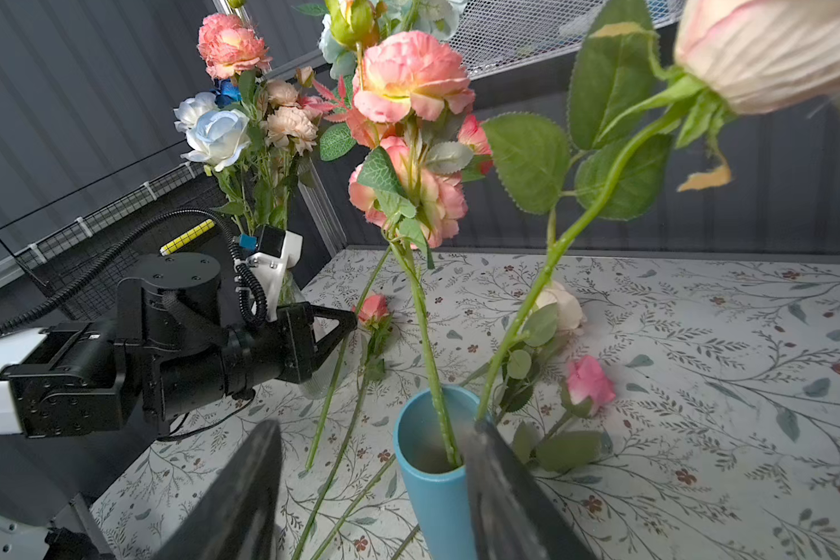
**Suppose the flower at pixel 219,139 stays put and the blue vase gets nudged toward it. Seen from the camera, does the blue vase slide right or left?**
left

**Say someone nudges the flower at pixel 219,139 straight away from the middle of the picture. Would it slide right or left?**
left

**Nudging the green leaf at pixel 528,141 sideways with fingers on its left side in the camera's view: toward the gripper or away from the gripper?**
away from the gripper

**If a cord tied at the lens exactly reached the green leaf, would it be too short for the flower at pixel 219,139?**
yes

